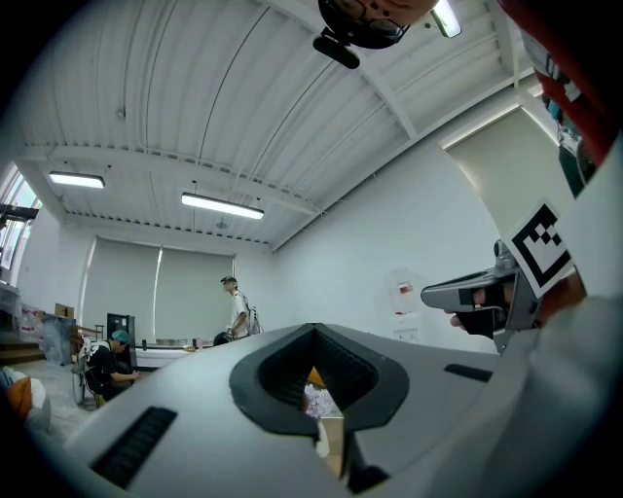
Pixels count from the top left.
how far away is the spot at pixel (181, 307) from the camera in this shot
A: 1.27 metres
B: 0.71 metres
C: 2.28 metres
C
how far away is the spot at pixel (367, 257) from the camera in this shot
A: 1.92 metres
B: 8.30 metres
C: 3.99 metres
A
how far away is the spot at pixel (413, 292) from the camera in this shot
A: 0.56 metres
B: 1.23 metres
B
how far away is the spot at pixel (271, 253) from the camera in this shot
A: 7.31 metres
B: 3.76 metres
B
how far away is the spot at pixel (200, 313) from the camera in this shot
A: 7.50 metres
B: 3.58 metres
C: 5.18 metres
D: 2.48 metres
D
how far away is the spot at pixel (381, 123) from the camera in this shot
A: 0.29 metres
B: 0.61 metres
C: 1.29 metres
D: 0.14 metres
C
